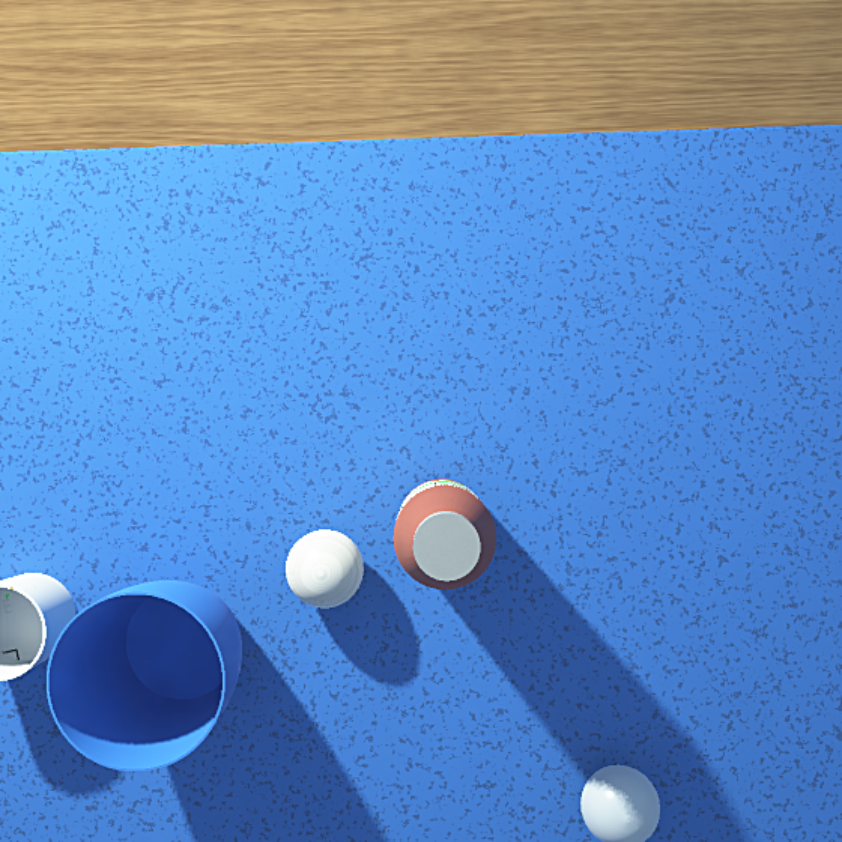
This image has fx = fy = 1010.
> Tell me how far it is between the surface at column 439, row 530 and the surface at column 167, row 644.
21.1 cm
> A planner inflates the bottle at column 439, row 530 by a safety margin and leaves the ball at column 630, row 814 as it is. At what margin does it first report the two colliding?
13.6 cm
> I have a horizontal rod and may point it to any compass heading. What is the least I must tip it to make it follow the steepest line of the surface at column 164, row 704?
75 deg
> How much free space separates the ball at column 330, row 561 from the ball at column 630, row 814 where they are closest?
16.6 cm
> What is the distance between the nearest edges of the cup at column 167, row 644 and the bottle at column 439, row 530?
9.4 cm
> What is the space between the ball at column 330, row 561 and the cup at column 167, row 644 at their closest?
3.4 cm
